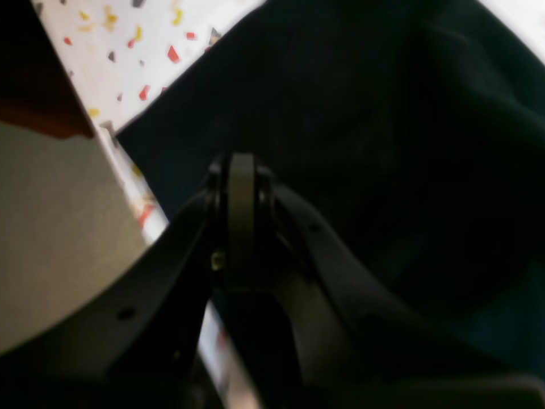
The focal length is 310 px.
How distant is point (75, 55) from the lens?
24.1 cm

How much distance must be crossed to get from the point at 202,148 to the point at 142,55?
9.4 centimetres

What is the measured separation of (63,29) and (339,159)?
25.2 centimetres

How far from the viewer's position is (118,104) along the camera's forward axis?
23.3 centimetres

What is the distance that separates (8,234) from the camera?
122.4 centimetres

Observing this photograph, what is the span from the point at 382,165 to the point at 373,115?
0.098 ft

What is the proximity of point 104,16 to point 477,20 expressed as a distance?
0.259 metres

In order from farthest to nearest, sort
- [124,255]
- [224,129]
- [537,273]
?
[124,255]
[224,129]
[537,273]

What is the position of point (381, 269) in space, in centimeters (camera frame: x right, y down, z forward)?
(6.1, 3.7, 18.2)

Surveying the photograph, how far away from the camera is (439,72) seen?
174 mm

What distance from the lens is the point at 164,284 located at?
6.3 centimetres

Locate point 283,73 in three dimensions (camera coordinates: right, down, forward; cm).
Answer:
(0.7, -8.4, 20.2)

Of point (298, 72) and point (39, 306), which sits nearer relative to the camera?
point (298, 72)

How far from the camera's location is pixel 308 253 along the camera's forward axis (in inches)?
2.95

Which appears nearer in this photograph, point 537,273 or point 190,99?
point 537,273

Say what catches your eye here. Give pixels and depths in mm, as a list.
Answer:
- dark t-shirt (423,141): 178 mm

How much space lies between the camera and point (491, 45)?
0.174 m

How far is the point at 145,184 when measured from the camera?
217 mm
